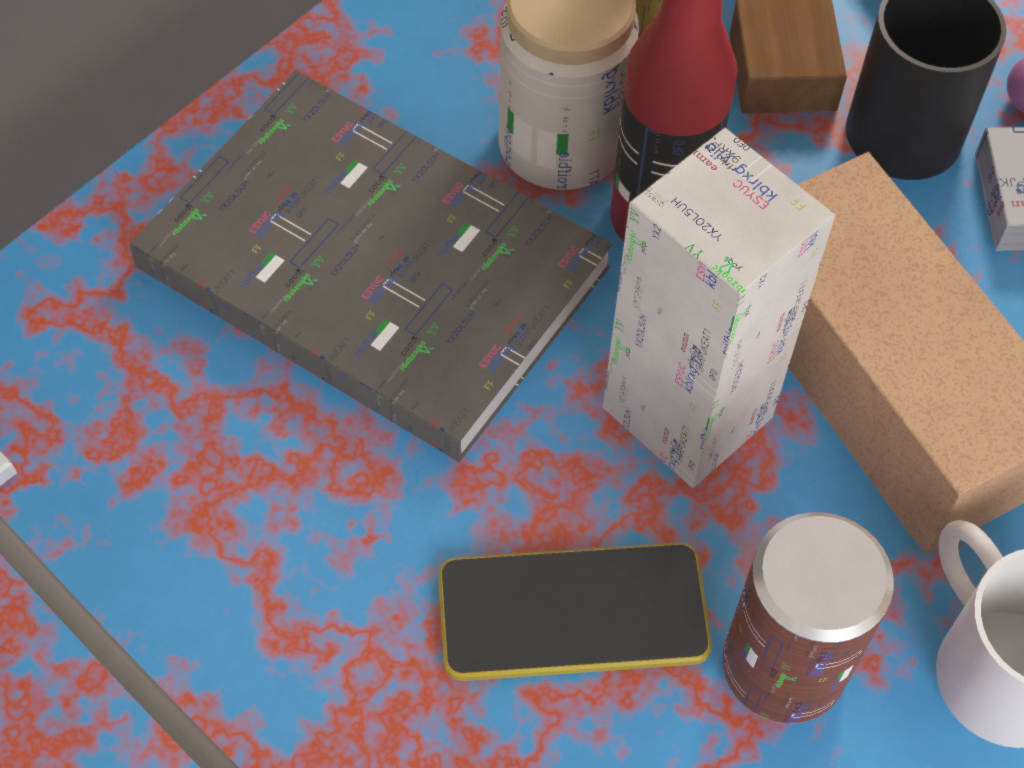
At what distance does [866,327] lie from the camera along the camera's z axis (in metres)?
0.914

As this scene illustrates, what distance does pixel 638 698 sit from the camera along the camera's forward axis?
88.5cm

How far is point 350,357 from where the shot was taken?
95.8 cm

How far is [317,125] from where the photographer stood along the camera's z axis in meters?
1.041

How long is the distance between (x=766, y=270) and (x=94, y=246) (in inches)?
17.39

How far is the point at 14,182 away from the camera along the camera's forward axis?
117.3 centimetres

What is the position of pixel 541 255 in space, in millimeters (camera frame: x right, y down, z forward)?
(17, -76, 995)

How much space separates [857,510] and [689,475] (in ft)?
0.315

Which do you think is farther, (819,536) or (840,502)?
(840,502)

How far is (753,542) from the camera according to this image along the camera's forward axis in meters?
0.931

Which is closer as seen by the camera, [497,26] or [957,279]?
[957,279]

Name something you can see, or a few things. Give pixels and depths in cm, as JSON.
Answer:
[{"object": "mug", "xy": [967, 646], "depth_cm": 83.9}, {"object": "can", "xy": [806, 616], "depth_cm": 77.8}]

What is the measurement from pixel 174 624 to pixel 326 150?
1.009ft

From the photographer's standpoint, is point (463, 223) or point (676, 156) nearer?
point (676, 156)

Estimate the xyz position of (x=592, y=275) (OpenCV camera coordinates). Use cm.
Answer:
(4.8, -6.4, 100.4)

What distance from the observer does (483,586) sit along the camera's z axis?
906mm

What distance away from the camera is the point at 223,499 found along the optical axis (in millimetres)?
938

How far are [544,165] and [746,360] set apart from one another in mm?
231
